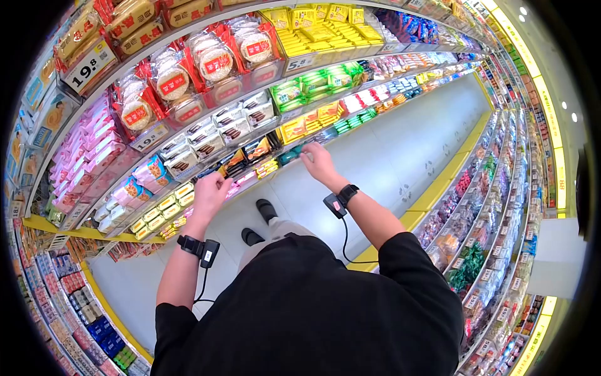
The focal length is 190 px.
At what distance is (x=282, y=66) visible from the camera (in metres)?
0.423

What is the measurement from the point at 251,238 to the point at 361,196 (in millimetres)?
1206

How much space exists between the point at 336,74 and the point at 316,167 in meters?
0.421

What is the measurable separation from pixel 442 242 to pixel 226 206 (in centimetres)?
179.7

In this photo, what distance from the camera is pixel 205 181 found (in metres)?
0.429

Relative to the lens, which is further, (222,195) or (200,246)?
(222,195)

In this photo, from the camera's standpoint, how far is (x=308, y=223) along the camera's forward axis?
5.324 ft

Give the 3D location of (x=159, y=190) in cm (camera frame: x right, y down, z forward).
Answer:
(-48.6, -1.0, 55.1)

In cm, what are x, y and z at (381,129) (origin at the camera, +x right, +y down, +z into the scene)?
(91.8, -69.8, 191.0)

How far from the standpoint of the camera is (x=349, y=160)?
1.811m

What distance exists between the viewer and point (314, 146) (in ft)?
1.885

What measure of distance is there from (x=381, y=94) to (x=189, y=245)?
1337 millimetres

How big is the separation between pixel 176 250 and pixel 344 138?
5.441 ft

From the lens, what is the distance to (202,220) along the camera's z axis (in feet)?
1.367

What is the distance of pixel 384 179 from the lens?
6.393 ft

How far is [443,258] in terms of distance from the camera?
1.141 meters

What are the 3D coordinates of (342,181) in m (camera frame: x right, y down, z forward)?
(0.123, -0.034, 0.532)

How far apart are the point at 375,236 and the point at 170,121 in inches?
22.65

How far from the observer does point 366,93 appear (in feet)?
3.495
